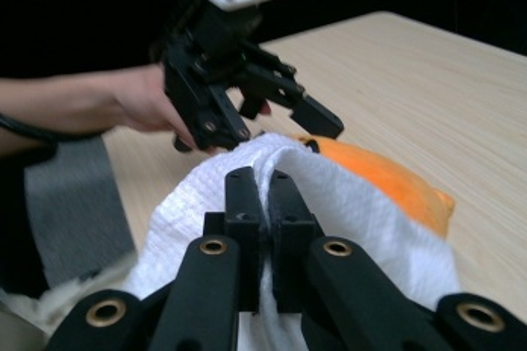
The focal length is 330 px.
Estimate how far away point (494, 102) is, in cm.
40.2
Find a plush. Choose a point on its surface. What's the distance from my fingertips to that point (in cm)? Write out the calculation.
Where the fingertips would meet: at (248, 188), depth: about 11.2 cm
Plush: at (426, 203), depth: about 20.3 cm
Ahead = object depth - fingertip depth = 20.3 - 11.2 = 9.1 cm
Right of the fingertips: about 11.8 cm
Down from the fingertips: about 1.5 cm
Total distance = sqrt(ahead^2 + right^2 + down^2) = sqrt(9.1^2 + 11.8^2 + 1.5^2) = 15.0 cm
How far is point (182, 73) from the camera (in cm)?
22.4
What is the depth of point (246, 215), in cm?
7.7
